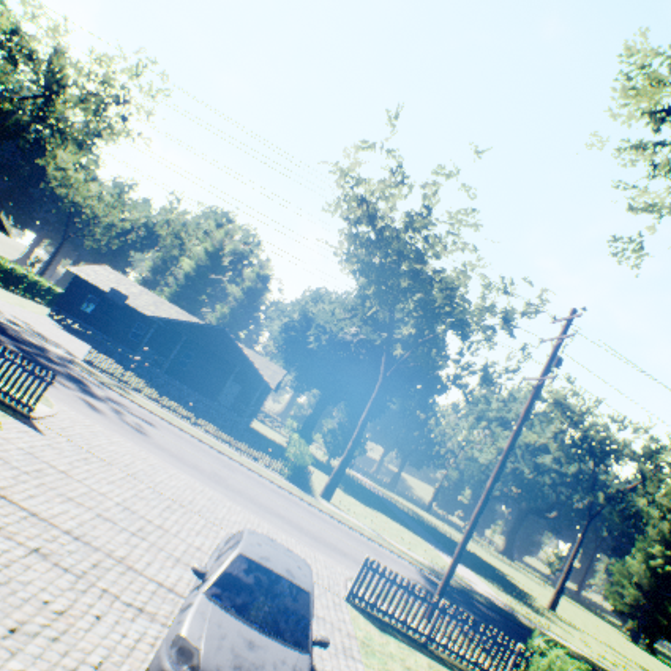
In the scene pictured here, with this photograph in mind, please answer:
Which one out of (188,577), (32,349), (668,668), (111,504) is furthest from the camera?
(668,668)

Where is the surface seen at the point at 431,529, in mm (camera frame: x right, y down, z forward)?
(10783, 21477, 56515)

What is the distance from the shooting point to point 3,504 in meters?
8.81

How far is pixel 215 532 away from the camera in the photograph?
44.6 ft

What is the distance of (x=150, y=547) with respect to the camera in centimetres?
1045

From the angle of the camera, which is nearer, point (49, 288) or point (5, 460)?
point (5, 460)

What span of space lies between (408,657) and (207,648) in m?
8.48

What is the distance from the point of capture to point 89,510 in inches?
413

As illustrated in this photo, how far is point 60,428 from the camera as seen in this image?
14.8m

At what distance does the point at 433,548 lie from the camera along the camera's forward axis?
39.0 meters

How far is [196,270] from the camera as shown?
79978 mm

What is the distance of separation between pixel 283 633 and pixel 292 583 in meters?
0.89

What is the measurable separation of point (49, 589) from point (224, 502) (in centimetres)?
984

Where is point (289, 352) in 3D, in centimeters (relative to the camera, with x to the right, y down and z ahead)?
(-532, 198, 6011)

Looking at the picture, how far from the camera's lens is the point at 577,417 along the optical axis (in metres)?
47.3

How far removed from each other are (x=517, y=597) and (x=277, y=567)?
124ft

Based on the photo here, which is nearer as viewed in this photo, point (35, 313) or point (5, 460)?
point (5, 460)

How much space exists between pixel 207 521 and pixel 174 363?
3408cm

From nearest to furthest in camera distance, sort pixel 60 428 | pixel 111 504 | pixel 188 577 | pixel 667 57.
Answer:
1. pixel 188 577
2. pixel 111 504
3. pixel 667 57
4. pixel 60 428

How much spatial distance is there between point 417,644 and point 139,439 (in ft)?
38.1

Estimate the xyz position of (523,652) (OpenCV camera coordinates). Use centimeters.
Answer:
(536, 899, 1449)

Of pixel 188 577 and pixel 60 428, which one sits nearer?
pixel 188 577

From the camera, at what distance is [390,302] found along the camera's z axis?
3291 centimetres
